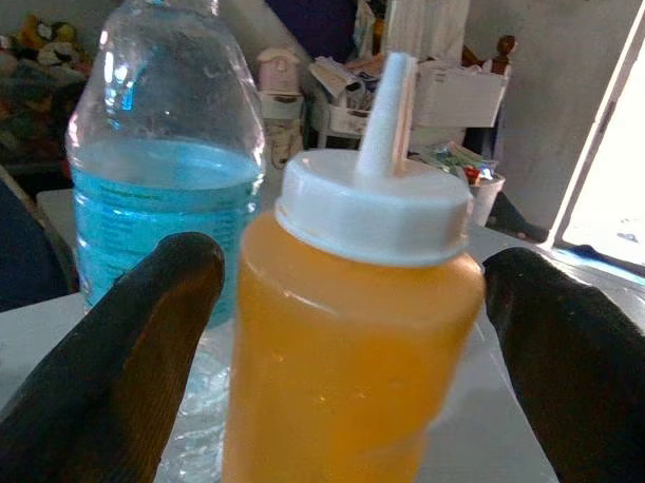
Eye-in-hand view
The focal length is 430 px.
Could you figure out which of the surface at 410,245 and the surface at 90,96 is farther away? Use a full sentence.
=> Looking at the surface at 410,245 and the surface at 90,96, the one further back is the surface at 90,96.
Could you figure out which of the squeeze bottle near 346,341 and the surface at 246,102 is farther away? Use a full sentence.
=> Looking at the squeeze bottle near 346,341 and the surface at 246,102, the one further back is the surface at 246,102.
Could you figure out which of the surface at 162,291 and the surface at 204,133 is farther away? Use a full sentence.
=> Looking at the surface at 162,291 and the surface at 204,133, the one further back is the surface at 204,133.
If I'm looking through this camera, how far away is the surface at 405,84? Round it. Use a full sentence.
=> The surface at 405,84 has a depth from the camera of 3 inches.
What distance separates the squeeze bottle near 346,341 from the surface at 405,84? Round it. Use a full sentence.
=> Going straight from the squeeze bottle near 346,341 to the surface at 405,84 covers 2 inches.
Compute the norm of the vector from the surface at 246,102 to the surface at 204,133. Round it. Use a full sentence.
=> Measured in 3D, the distance from the surface at 246,102 to the surface at 204,133 is 1 inch.
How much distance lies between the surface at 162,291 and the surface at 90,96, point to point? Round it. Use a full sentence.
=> Going straight from the surface at 162,291 to the surface at 90,96 covers 3 inches.
